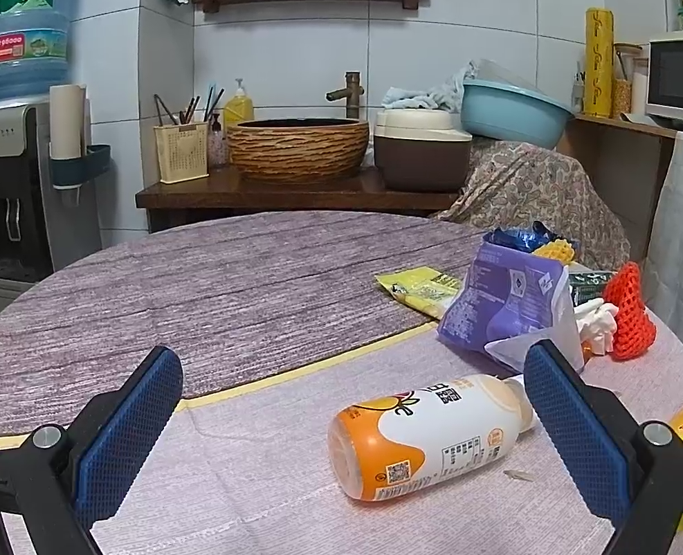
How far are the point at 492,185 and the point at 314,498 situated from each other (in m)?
0.852

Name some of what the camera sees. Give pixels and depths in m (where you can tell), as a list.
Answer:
- sink shelf (284, 194): 0.950 m
- water dispenser (0, 191)
- round table (228, 288): 0.487 m

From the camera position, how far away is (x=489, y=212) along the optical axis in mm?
940

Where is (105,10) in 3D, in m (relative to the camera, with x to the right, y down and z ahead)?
(-0.624, -0.664, 0.807)

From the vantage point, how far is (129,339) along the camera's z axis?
1.235 feet

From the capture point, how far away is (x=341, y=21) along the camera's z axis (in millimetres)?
1177

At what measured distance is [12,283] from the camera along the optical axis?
791 millimetres

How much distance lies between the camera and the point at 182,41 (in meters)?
1.105

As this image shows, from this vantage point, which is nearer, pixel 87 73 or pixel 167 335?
pixel 167 335

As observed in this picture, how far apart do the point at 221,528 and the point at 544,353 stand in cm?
20.6

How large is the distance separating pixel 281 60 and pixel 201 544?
4.411 ft

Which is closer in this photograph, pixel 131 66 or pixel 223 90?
pixel 131 66

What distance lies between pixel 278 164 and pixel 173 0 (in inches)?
23.39

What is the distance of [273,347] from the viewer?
384 millimetres

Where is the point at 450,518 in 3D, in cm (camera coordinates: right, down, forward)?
(6.2, 14.5, 21.7)

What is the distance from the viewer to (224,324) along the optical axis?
0.414 m

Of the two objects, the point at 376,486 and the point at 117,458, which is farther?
the point at 376,486

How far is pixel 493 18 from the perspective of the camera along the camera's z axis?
45.24 inches
